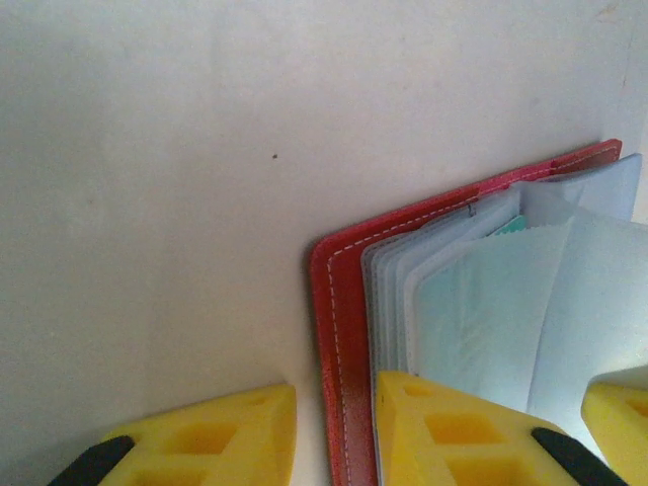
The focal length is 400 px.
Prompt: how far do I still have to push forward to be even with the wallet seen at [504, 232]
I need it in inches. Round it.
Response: 1 in.

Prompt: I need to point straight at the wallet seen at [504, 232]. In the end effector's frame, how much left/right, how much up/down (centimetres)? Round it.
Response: It's 5 cm right and 3 cm up in the gripper's frame.

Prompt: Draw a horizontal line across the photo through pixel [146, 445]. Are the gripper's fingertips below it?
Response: No.

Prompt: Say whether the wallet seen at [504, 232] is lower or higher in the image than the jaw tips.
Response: In the image, the wallet seen at [504, 232] appears higher than the jaw tips.

